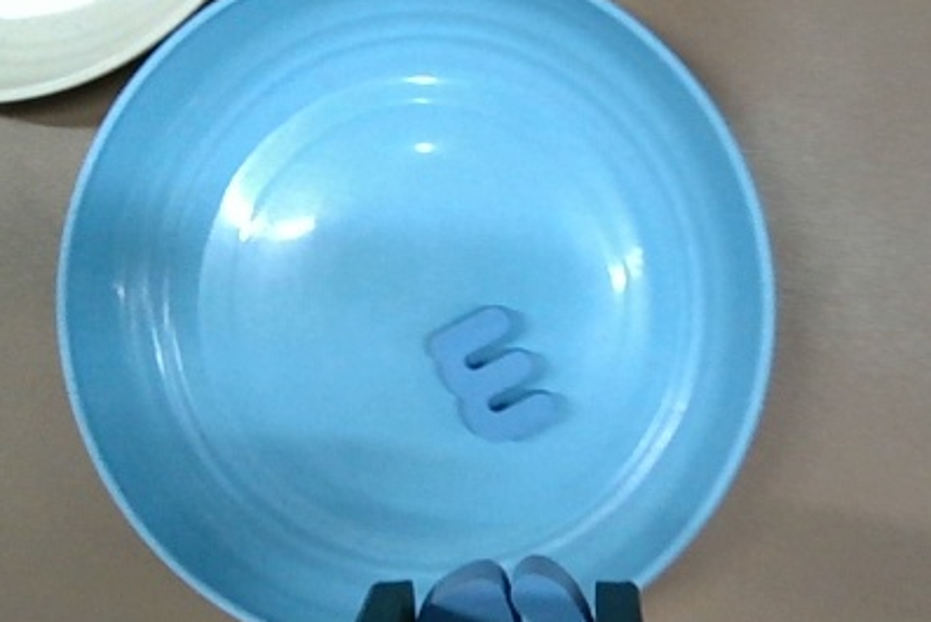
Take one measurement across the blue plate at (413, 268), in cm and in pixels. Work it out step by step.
Real size ≈ 19.5 cm
Edges: (64, 363), (758, 207)
Size in pixels = √((758 - 64)² + (363 - 207)²) = 711 px
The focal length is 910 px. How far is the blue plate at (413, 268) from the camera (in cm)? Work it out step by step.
Depth = focal length · real size / size in pixels = 910 · 19.5 / 711 = 25.0 cm
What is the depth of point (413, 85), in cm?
26.6
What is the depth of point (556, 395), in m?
0.267
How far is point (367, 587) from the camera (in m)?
0.264
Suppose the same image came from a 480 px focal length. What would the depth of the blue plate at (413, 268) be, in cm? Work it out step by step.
Depth = focal length · real size / size in pixels = 480 · 19.5 / 711 = 13.2 cm
